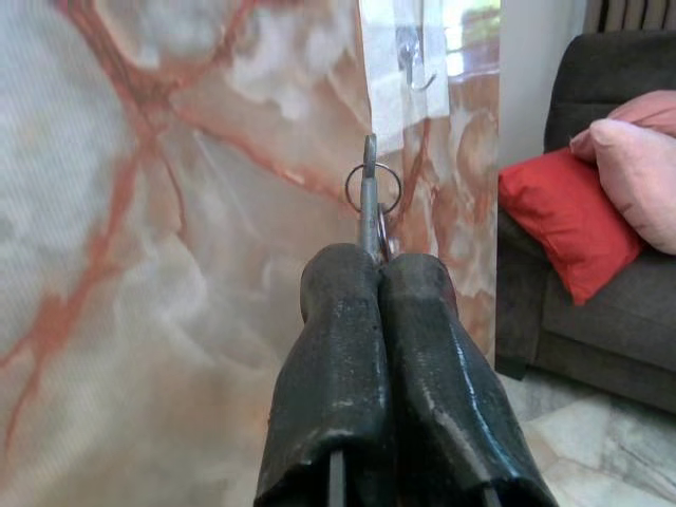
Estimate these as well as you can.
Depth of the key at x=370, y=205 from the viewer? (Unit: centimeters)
14.6 cm
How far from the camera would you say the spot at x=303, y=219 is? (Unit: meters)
0.219 m
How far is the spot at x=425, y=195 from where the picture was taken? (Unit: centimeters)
31.3 cm
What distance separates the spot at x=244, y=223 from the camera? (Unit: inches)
7.5 in
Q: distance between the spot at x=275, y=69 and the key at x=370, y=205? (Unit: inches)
3.5 in
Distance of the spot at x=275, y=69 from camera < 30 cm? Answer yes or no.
yes
